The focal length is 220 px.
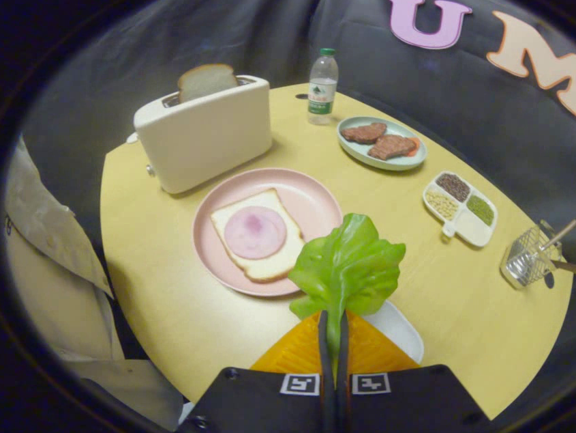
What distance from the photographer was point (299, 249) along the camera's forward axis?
277 millimetres

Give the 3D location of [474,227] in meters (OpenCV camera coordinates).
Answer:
(0.323, 0.018, 0.293)

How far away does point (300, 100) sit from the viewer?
24.17 inches

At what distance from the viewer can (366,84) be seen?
2.124 feet

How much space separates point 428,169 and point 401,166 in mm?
96

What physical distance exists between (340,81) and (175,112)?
75.4 cm

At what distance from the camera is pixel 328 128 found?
0.499m

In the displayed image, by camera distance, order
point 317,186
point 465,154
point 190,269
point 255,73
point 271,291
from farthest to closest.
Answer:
point 255,73 → point 465,154 → point 317,186 → point 190,269 → point 271,291

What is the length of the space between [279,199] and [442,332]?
32.5cm

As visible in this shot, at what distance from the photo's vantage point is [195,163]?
336mm

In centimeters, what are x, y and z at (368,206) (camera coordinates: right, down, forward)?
(13.1, -2.0, 35.0)

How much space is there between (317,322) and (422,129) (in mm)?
741

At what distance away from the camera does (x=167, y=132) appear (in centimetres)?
25.7

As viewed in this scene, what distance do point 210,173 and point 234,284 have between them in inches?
8.84

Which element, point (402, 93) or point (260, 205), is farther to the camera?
point (402, 93)

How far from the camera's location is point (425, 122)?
21.99 inches

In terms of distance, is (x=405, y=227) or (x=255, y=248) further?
(x=405, y=227)

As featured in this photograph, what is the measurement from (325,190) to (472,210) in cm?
28.8

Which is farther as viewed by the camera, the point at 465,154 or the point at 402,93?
the point at 402,93

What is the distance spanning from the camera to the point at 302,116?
0.542 m

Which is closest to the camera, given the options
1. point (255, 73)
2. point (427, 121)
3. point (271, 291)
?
point (271, 291)

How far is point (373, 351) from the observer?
0.080 meters

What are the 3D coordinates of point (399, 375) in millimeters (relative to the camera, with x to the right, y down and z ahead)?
(36, 67, 53)
